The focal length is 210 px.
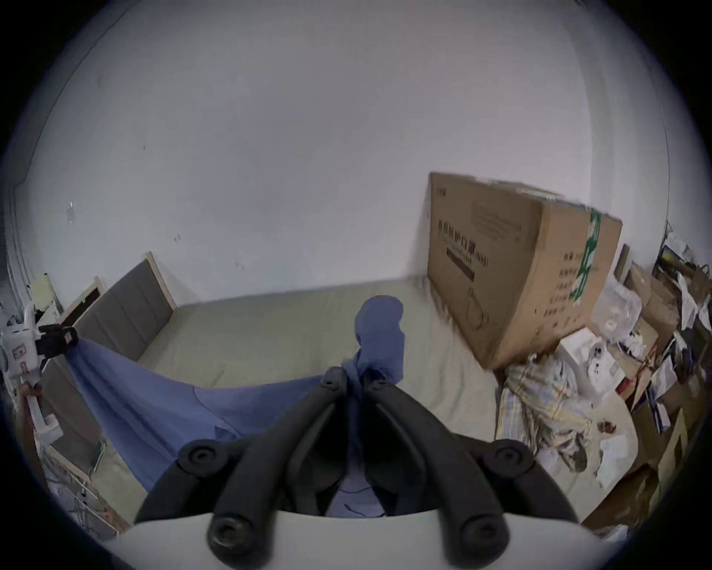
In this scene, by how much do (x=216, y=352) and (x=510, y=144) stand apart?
1602 millimetres

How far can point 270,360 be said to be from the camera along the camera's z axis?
649mm

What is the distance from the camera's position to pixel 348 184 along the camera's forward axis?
79.8 cm

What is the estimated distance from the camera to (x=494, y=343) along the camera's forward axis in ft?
1.638

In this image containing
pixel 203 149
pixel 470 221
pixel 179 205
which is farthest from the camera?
pixel 179 205

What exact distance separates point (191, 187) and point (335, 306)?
34.44 inches

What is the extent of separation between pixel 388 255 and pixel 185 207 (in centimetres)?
101.7

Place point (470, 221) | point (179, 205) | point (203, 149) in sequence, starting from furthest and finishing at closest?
point (179, 205)
point (203, 149)
point (470, 221)

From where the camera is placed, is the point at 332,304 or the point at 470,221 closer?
the point at 470,221

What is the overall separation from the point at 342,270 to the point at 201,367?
74.6cm

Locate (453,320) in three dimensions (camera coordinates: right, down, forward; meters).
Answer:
(0.369, 0.133, 0.738)

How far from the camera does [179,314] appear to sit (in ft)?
3.028

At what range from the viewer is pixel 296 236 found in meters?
0.892

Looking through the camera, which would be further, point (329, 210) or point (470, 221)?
point (329, 210)

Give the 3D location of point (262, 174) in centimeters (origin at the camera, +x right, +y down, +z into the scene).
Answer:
(-38.2, -45.6, 73.3)

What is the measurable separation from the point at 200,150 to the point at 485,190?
3.579 ft

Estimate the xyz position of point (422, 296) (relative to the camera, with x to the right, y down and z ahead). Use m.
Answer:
(0.292, 0.049, 0.886)

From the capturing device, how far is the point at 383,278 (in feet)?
3.403

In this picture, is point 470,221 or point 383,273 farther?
point 383,273

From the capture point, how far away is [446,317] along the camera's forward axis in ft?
2.480

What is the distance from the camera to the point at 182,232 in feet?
2.620

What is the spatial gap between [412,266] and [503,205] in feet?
2.054

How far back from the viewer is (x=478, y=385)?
0.497m
